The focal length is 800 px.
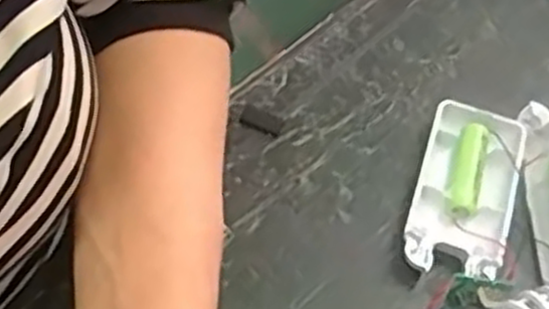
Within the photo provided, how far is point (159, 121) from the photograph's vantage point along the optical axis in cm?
31.7

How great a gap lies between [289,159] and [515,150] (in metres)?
0.111

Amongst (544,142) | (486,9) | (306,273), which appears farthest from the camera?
(486,9)

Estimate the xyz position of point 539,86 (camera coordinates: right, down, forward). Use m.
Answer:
(0.142, -0.037, 0.439)

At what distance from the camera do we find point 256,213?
1.260 ft

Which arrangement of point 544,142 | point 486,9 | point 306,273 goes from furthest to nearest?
point 486,9
point 544,142
point 306,273

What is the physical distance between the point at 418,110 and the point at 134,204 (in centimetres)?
19.0

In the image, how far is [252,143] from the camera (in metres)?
0.408

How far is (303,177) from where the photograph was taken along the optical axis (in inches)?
15.71

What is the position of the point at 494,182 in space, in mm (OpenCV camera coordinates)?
(104, 13, 391)

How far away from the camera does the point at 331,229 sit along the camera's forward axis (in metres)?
0.385

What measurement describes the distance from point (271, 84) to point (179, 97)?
0.349ft

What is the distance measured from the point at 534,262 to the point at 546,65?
121 mm

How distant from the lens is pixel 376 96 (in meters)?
0.428

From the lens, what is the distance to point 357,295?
369 millimetres

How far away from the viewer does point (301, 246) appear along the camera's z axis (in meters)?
0.378

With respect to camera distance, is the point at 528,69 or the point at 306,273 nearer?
the point at 306,273

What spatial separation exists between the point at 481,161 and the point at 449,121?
2.7cm

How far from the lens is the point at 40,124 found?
261mm

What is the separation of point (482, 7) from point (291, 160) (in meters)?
0.157

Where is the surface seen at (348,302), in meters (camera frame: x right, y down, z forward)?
(0.033, 0.066, 0.367)

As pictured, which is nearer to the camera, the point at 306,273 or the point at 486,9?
the point at 306,273
